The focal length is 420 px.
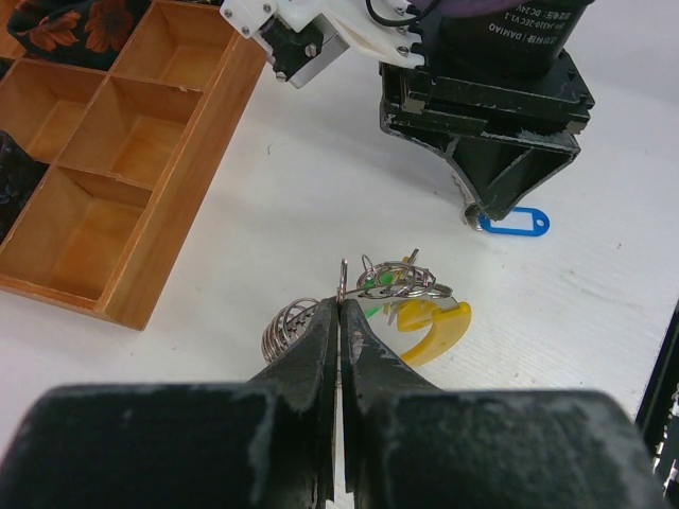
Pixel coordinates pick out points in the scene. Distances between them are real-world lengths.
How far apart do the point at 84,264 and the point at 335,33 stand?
247 mm

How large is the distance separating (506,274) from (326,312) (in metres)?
0.191

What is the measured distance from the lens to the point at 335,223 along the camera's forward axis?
304 millimetres

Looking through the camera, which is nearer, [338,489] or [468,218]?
[338,489]

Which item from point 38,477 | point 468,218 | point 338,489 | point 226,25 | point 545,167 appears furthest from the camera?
point 226,25

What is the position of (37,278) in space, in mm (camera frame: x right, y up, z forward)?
(-218, -17, 289)

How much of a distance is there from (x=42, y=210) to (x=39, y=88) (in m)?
0.139

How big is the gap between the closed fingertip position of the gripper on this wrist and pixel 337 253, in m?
0.147

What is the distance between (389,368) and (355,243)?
0.214 meters

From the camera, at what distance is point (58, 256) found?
0.994 feet

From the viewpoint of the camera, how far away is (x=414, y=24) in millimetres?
186

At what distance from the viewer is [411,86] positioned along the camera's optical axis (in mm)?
177

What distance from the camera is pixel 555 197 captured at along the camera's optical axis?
299 millimetres

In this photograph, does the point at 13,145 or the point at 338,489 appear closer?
the point at 338,489

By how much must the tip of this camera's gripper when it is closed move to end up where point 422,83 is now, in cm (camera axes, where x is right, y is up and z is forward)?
(3.5, 9.2, 2.7)

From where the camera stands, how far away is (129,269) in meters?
0.254

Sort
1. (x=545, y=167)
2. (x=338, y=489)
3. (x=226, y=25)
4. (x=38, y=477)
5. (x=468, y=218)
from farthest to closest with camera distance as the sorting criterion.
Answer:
(x=226, y=25) → (x=468, y=218) → (x=545, y=167) → (x=338, y=489) → (x=38, y=477)

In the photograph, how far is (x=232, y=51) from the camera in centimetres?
31.2

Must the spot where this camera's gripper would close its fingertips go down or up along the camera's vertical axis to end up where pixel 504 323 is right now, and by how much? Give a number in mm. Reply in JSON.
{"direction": "down", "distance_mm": 26}

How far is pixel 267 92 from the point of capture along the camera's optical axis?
0.358 meters

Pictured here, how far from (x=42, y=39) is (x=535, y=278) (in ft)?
1.289

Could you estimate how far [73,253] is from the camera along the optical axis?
30.7 centimetres

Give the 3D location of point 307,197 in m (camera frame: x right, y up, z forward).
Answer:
(-0.029, 0.042, 0.314)

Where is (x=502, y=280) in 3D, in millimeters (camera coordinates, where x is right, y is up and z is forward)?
(105, -18, 278)

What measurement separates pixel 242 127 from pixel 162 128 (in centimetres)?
6.8

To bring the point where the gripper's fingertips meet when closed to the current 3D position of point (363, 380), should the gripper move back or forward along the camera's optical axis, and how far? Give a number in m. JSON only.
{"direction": "back", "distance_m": 0.071}

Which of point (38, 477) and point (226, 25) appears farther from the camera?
point (226, 25)
